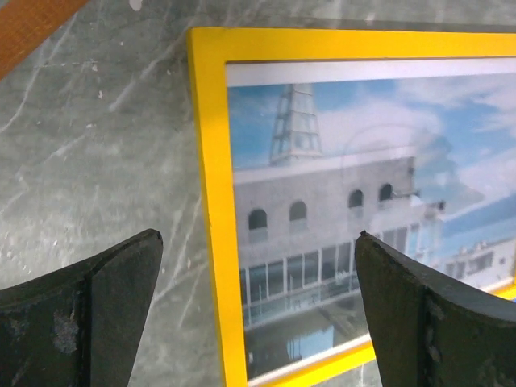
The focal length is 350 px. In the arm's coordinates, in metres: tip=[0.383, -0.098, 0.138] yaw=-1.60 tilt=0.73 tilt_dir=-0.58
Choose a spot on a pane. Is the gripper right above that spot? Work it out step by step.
Pane: at (275, 269)
Where the gripper would land: (190, 175)
Gap right in the image ≈ 0.069 m
Gap up in the image ≈ -0.090 m
Image right, in the arm's axes = (cos(yaw), sin(yaw)) = (cos(-1.60), sin(-1.60)) = (-0.029, -1.000)
Image up, in the arm's axes = (-sin(yaw), cos(yaw)) = (1.000, -0.029)
Move = gap right * image right + gap up * image up = 0.069 * (-0.029, -1.000) + (-0.090) * (1.000, -0.029) = (-0.092, -0.066) m
Goal = tip + move = (0.383, -0.098) + (-0.092, -0.066) = (0.291, -0.164) m
Distance to move = sqrt((-0.092)^2 + (-0.066)^2) = 0.113 m
Lined up (within 0.02 m)? 0.113 >= 0.02, so no
